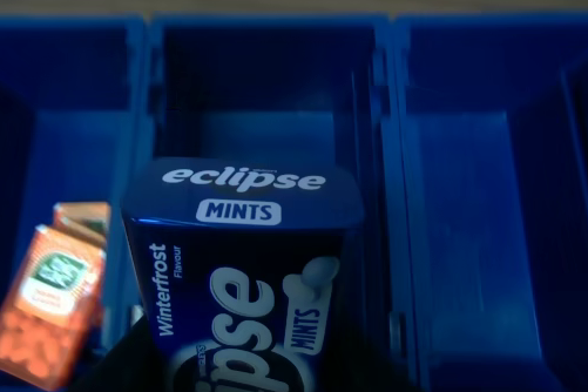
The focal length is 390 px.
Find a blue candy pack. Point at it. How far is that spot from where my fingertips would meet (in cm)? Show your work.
Where the fingertips would meet: pixel (254, 306), depth ≈ 9.9 cm
Blue candy pack: pixel (238, 227), depth ≈ 5.7 cm
Forward = object depth - fingertip depth = 5.7 - 9.9 = -4.2 cm
Right of the fingertips ≈ -0.3 cm
Down from the fingertips ≈ -2.5 cm
Straight-line distance = sqrt(forward^2 + right^2 + down^2) = sqrt((-4.2)^2 + (-0.3)^2 + (-2.5)^2) = 4.9 cm
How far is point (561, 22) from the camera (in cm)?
15.4
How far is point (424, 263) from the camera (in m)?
0.13
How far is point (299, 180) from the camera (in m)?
0.07
